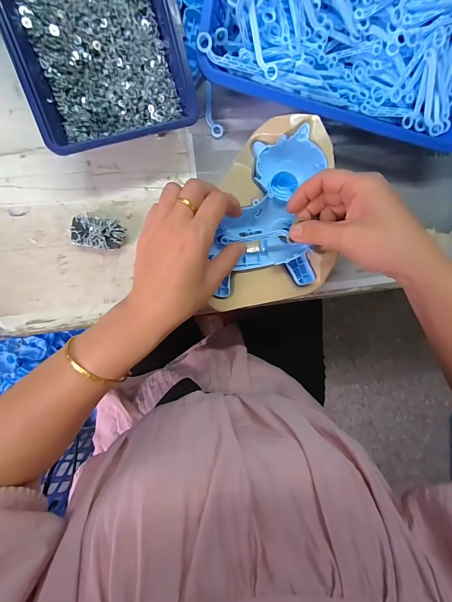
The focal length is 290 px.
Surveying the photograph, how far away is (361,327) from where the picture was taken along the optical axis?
1.118 meters

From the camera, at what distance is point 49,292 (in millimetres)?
326

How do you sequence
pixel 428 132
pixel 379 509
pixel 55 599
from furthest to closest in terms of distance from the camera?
pixel 428 132 → pixel 379 509 → pixel 55 599

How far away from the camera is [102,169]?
32.1 centimetres

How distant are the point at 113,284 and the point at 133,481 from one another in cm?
20.3

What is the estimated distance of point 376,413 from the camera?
1.205 metres

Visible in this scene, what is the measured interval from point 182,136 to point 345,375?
109.6cm

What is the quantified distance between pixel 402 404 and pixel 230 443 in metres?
1.290

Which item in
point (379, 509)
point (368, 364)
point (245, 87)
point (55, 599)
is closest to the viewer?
point (55, 599)

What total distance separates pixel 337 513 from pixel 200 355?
0.260 metres

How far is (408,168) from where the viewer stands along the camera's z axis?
0.360 m

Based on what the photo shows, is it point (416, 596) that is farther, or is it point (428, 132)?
point (428, 132)

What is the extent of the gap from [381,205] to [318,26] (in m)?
0.209

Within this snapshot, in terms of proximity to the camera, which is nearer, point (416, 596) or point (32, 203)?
point (416, 596)

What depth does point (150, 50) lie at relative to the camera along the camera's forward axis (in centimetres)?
28.3

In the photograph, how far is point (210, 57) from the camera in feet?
0.882

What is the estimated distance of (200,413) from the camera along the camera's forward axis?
0.275m

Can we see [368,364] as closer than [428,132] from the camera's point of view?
No

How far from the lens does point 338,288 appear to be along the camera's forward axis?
0.368m

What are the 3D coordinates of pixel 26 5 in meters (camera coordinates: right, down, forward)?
(-0.173, -0.256, 0.253)

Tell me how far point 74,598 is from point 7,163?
0.374 metres

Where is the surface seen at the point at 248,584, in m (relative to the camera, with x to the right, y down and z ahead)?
(0.012, 0.153, 0.158)

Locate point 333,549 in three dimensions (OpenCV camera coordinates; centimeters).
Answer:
(6.3, 14.5, 17.0)
